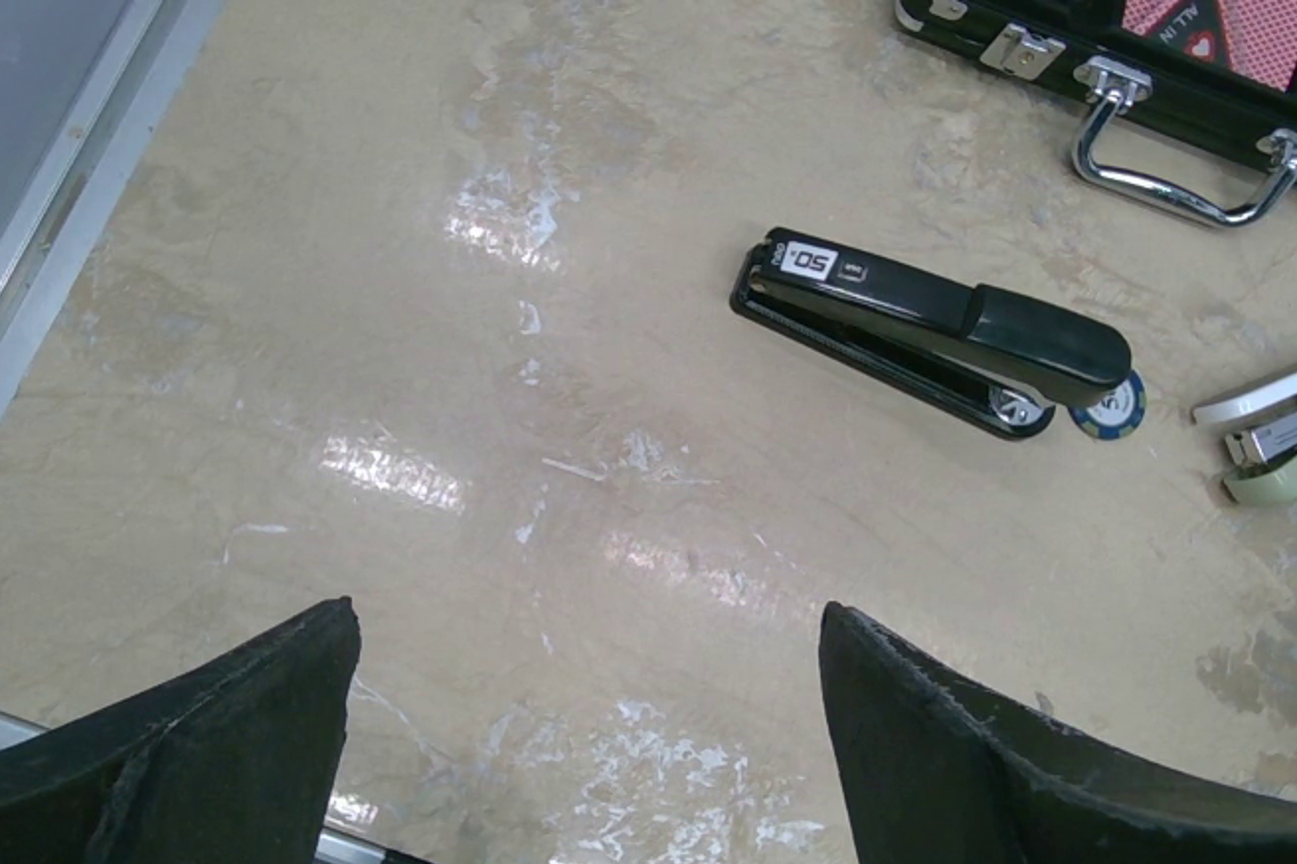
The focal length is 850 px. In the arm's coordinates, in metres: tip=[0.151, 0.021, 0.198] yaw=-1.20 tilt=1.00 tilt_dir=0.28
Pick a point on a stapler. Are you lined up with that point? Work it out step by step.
Stapler: pixel (985, 350)
Where the gripper would land if it went straight down: (540, 614)
Error right in the image ≈ 0.162 m
Error up in the image ≈ 0.098 m
Image right, in the arm's axes = (cos(yaw), sin(yaw)) = (cos(-1.20), sin(-1.20)) = (0.362, -0.932)
Image up, in the arm's axes = (-sin(yaw), cos(yaw)) = (0.932, 0.362)
Move = error right × image right + error up × image up = 0.162 × (0.362, -0.932) + 0.098 × (0.932, 0.362) = (0.150, -0.116) m
New position = tip + move = (0.151, 0.021) + (0.150, -0.116) = (0.301, -0.095) m
Length of the move = √(0.150² + (-0.116)²) = 0.190 m
Lined up (within 0.02 m)? 0.190 ≥ 0.02, so no
